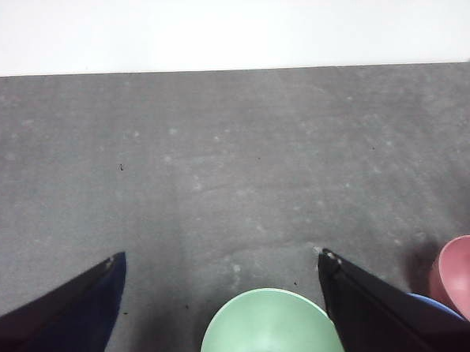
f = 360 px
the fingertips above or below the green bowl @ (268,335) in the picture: above
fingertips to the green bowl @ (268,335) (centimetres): 32
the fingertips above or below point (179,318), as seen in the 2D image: above
